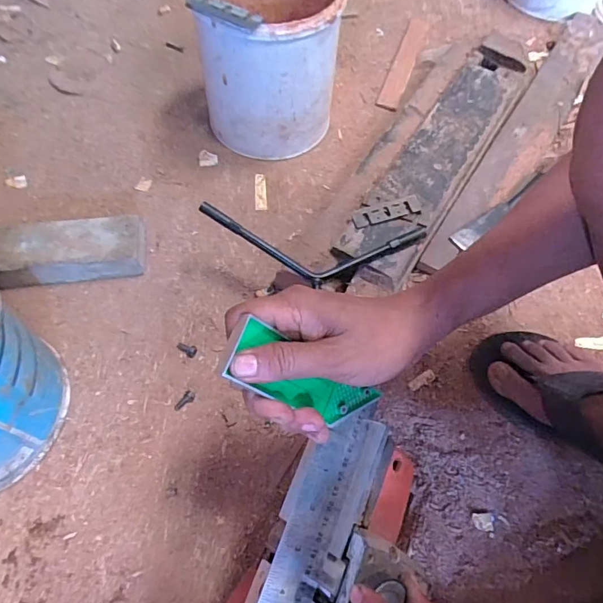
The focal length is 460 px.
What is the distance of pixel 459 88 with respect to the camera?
67.4 cm

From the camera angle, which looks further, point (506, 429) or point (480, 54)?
point (480, 54)

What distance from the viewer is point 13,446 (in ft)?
1.308

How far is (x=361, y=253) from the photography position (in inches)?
20.59

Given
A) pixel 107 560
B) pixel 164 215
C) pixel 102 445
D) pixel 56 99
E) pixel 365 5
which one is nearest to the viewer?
pixel 107 560

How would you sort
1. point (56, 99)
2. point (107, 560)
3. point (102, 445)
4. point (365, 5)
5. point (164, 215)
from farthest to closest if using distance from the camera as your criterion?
1. point (365, 5)
2. point (56, 99)
3. point (164, 215)
4. point (102, 445)
5. point (107, 560)

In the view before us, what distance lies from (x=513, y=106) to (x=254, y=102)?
1.282 ft

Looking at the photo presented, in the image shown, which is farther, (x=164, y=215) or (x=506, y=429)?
(x=164, y=215)

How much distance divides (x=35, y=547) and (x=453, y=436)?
16.36 inches

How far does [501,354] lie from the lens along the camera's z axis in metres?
0.505

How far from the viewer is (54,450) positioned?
1.473ft

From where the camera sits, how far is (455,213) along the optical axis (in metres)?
0.599

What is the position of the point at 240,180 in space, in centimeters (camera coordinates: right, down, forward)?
(-8.4, -16.6, 63.2)

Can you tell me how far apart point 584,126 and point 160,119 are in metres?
0.619

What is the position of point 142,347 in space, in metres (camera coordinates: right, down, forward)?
(-0.175, 0.051, 0.505)

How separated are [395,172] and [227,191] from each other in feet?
0.732

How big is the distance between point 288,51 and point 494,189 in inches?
12.69

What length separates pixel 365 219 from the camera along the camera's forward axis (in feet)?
1.785

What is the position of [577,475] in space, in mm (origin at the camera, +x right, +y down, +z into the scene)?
(282, 178, 466)

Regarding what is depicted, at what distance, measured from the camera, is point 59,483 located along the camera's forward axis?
43.6cm

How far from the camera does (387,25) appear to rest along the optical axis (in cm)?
82.5

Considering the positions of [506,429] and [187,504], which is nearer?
[187,504]

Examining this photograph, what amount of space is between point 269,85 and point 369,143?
191mm
